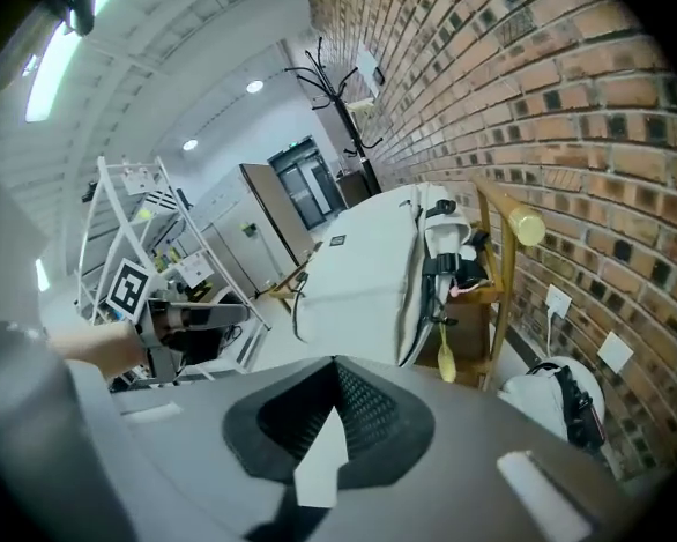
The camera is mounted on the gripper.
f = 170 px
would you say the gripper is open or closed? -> it looks open.
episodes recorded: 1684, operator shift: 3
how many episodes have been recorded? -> 1684 episodes have been recorded.
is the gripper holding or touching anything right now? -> no, it doesn't look like the gripper is holding anything.
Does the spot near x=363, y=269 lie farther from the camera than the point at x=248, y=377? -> yes
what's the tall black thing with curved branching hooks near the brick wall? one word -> rack
